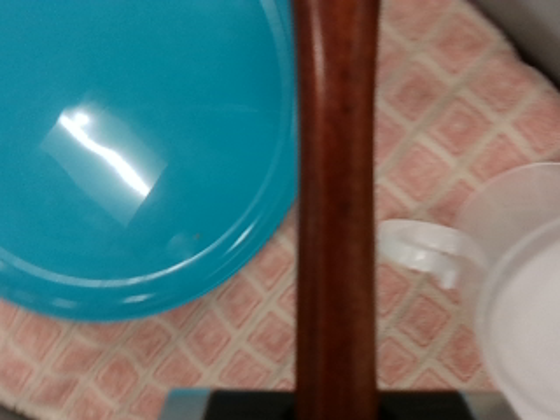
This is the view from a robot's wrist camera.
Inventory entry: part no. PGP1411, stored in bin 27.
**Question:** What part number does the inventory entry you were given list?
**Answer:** PGP1411

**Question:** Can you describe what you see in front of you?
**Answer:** A shiny blue round item and a whitish cup-like container with a handle rest on a pink and cream cloth with a diamond pattern. A reddish-brown bar that looks like a wooden handle runs vertically through the middle of the view. Dark, blurry parts show along the bottom edge.

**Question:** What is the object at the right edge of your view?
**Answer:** A whitish cup with a handle

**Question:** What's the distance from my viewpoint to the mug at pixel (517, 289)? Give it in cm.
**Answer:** 14.5 cm

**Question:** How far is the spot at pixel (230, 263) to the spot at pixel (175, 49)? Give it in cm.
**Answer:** 8.7 cm

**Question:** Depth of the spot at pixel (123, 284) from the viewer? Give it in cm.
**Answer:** 22.6 cm

